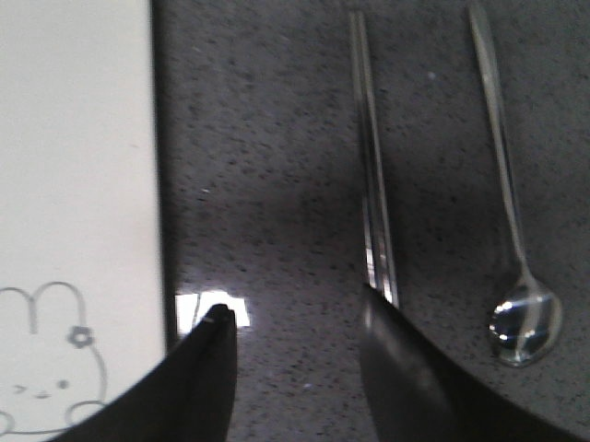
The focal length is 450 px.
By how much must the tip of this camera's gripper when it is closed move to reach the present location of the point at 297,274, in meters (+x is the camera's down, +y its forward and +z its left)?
(-0.001, 0.104, 0.001)

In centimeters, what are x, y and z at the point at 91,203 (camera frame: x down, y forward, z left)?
(-0.3, 21.3, 9.3)

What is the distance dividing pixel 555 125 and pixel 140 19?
0.671 ft

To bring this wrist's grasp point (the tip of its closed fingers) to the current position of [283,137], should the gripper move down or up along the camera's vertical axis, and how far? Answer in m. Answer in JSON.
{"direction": "up", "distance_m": 0.067}

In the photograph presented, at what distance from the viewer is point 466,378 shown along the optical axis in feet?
0.255

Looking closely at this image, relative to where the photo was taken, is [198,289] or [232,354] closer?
[232,354]

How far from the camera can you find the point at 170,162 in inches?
8.51

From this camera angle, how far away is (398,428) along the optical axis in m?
0.086

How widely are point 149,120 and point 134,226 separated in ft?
0.163

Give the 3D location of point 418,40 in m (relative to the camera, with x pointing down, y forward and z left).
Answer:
(-0.083, 0.221, -0.061)

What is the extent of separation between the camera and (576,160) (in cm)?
22.6

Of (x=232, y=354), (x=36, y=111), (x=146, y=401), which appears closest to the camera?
(x=146, y=401)

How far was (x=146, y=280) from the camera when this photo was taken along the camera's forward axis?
0.703 ft

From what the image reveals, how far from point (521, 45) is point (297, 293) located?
16.3cm

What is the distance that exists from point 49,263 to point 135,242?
0.134 feet

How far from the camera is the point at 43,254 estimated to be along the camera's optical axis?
0.697 feet

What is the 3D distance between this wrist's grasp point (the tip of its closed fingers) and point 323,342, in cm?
11.1

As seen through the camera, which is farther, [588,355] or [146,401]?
[588,355]

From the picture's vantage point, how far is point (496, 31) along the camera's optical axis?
0.223m

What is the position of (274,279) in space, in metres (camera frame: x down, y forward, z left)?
(0.033, 0.220, 0.009)

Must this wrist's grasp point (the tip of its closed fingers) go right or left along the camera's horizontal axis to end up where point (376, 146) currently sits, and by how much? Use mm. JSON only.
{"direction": "right", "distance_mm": 38}

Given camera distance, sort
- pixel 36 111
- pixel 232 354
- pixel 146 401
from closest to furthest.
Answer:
pixel 146 401 < pixel 232 354 < pixel 36 111

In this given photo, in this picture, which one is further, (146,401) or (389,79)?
(389,79)

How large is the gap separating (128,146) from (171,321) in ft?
0.278

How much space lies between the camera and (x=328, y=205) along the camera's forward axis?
0.220m

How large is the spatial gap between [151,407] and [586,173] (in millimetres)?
234

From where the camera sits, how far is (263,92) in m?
0.218
